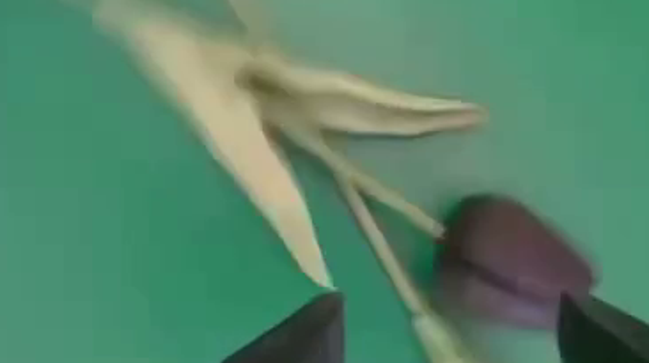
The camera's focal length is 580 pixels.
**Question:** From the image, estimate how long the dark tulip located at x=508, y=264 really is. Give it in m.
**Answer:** That's around 0.052 m.

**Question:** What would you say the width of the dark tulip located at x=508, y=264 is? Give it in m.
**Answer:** My estimate is 0.035 m.

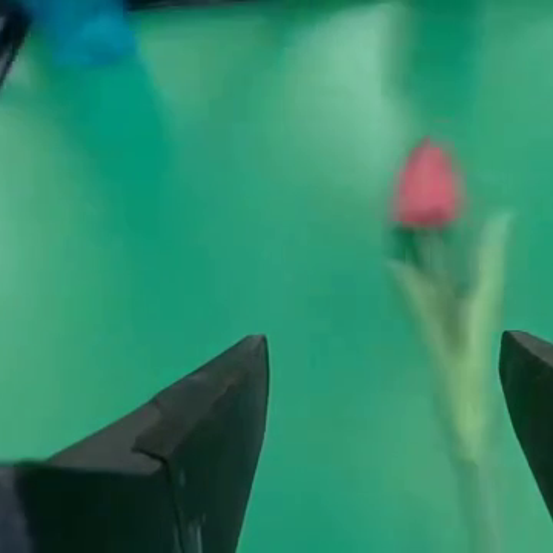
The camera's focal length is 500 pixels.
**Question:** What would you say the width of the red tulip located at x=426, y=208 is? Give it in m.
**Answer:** My estimate is 0.034 m.

